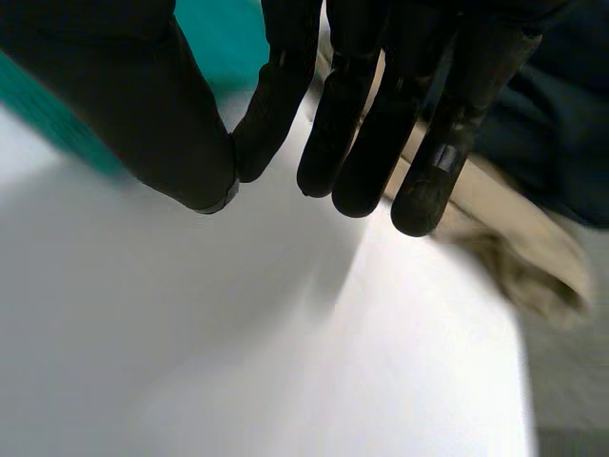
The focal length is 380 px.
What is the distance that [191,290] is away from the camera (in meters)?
0.134

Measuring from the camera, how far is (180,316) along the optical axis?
0.424 ft

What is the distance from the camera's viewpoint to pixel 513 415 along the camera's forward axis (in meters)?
0.220

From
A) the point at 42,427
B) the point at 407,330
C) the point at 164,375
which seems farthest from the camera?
the point at 407,330

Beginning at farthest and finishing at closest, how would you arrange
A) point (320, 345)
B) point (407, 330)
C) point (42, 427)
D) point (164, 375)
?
point (407, 330) > point (320, 345) > point (164, 375) > point (42, 427)

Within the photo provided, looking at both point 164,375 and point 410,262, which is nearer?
point 164,375

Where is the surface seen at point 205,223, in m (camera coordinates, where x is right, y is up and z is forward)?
(-0.038, 0.001, 0.147)

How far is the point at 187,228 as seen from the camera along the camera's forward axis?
141 mm

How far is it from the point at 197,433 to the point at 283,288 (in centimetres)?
6.1

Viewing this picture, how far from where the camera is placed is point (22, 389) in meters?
0.100

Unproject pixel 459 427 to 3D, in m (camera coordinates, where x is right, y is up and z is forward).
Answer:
(0.081, -0.104, 0.190)

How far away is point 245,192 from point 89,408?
9.5cm

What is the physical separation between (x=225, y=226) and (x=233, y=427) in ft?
0.239

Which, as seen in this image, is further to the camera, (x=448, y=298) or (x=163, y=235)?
(x=448, y=298)

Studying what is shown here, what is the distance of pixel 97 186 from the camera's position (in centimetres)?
12.7

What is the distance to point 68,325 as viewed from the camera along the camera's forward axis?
11.0cm

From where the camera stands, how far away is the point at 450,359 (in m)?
0.205

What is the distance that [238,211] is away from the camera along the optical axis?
157mm

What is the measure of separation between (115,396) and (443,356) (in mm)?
163

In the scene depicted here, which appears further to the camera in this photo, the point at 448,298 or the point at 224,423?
the point at 448,298

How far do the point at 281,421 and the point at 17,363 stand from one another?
0.086 m

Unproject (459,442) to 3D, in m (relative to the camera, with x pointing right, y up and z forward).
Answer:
(0.079, -0.109, 0.186)
